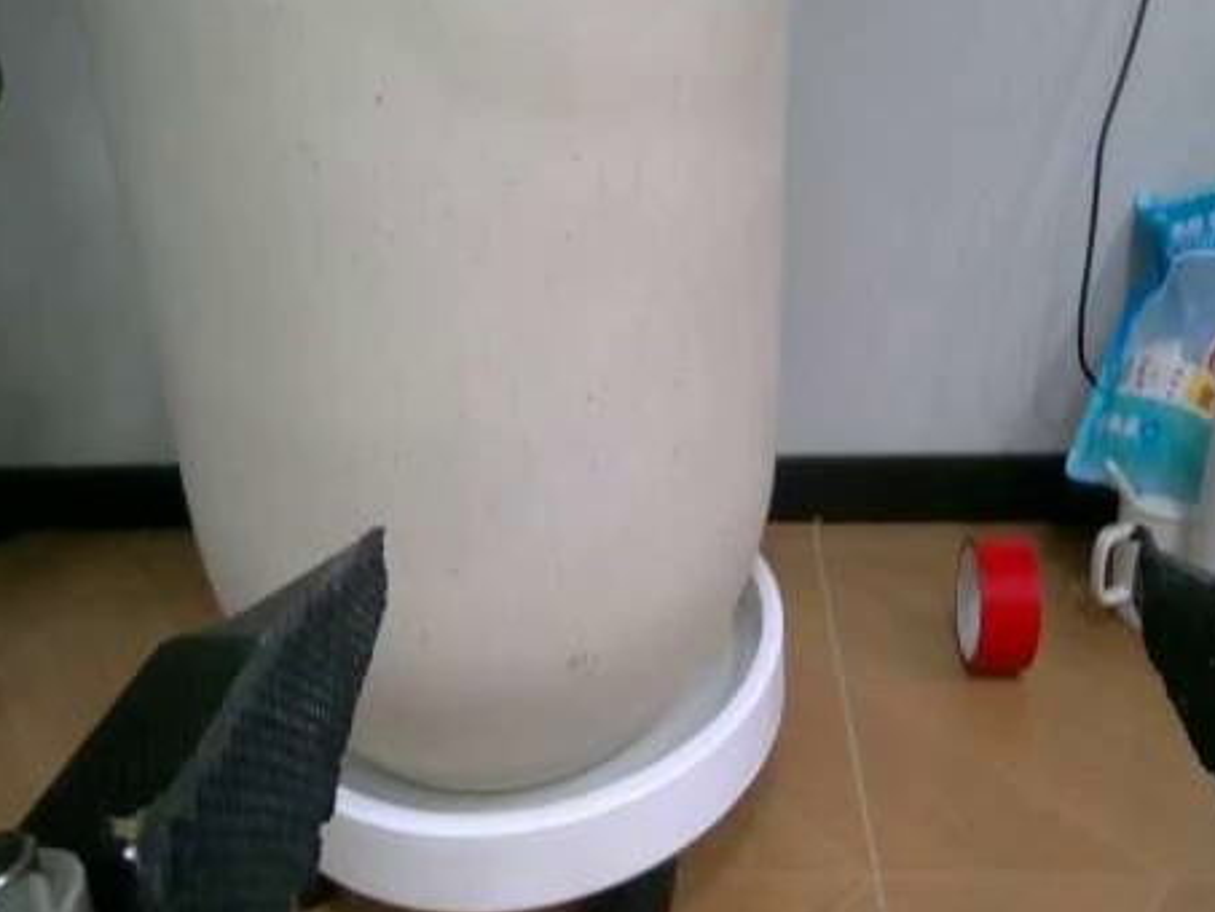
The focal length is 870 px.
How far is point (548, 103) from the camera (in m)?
0.373
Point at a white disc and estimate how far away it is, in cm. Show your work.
Pixel: (400, 843)
Edges: (349, 887), (780, 676)
Size in pixels = sqrt((780 - 349)^2 + (887 - 676)^2) = 480 px
Actual size ≈ 29.0 cm
Depth = focal length * actual size / size in pixels = 870 * 29.0 / 480 = 52.6 cm
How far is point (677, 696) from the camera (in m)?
0.540
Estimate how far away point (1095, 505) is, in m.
0.976
